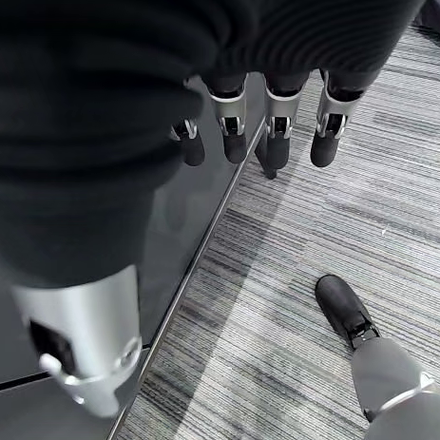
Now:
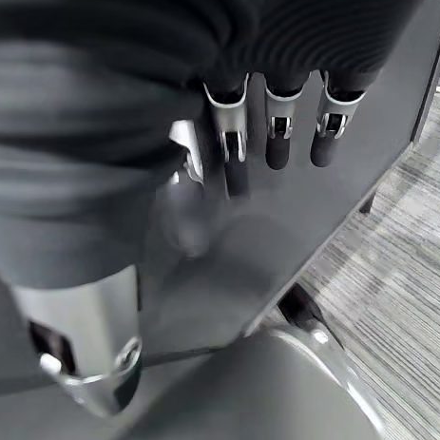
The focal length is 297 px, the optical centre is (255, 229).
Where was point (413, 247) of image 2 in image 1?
[323, 198]
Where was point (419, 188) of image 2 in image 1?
hidden
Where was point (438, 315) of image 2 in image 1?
[358, 252]
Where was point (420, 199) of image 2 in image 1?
hidden
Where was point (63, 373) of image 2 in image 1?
on the gripper
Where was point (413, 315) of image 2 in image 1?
[338, 259]
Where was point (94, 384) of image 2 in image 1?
on the gripper
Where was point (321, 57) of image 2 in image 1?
on the gripper
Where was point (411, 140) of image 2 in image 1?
hidden
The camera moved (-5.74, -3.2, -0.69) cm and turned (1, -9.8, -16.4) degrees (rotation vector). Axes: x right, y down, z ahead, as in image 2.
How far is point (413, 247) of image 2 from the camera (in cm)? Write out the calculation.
Match in image 1: (323, 198)
Lens distortion: small
Corrected for the turn = (323, 198) rotated by (-1, 9.8, 16.4) degrees = (384, 231)
Parallax in x = 384 - 413 = -29 px
Pixels from centre = 384 - 255 = 129 px
Depth = (focal length * move right - pixels from centre * move ahead) / parallax = (297 * (-5.74) - 129 * (-0.69)) / (-29) = (-1704.78 - (-89.01)) / (-29) = -1615.77 / (-29) = 55.7 cm
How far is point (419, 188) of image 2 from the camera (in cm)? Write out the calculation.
Match in image 1: hidden, so can't triangulate
Depth ≈ 60.0 cm
